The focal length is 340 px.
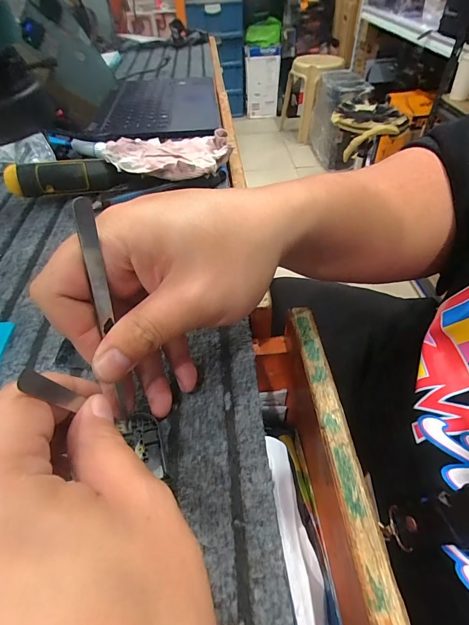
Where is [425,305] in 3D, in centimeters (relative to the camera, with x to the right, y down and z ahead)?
(26.1, -1.0, 46.0)

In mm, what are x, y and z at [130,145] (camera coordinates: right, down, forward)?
(-131, -210, 422)

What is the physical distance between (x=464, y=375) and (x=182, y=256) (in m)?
0.231

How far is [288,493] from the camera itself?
0.238 meters

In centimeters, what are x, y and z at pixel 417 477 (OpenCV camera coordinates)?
(22.3, 20.2, 41.1)

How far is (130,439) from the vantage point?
20.1cm

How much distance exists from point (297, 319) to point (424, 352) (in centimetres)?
11.5

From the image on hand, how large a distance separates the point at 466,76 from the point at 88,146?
4.055 ft

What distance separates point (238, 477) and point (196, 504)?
2.6 cm

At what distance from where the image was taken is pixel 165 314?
16.3 cm

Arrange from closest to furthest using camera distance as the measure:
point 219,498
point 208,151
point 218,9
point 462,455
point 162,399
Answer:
point 219,498, point 162,399, point 462,455, point 208,151, point 218,9

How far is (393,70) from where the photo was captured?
211.8 centimetres

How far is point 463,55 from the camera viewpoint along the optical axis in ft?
3.401

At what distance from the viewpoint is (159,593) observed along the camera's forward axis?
8.2cm

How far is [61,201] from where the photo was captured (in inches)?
15.21

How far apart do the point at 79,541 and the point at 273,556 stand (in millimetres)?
121

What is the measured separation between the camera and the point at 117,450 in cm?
13.0

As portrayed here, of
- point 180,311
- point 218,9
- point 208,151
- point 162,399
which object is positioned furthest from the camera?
point 218,9

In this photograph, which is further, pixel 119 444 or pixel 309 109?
pixel 309 109

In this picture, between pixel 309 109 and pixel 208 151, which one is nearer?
pixel 208 151

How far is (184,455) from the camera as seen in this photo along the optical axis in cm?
19.8

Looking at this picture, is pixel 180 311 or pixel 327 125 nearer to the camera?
pixel 180 311

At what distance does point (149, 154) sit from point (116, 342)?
0.317 m
